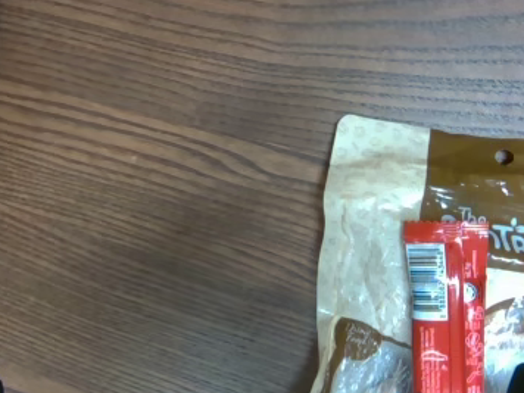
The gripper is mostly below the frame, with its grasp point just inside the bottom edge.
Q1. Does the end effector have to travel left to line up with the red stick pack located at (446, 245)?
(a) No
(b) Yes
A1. (a)

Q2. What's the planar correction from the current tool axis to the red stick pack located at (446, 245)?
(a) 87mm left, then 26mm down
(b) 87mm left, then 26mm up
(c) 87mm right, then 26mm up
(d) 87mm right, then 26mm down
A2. (d)

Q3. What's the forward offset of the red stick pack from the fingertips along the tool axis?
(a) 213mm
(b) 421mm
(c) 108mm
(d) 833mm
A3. (c)

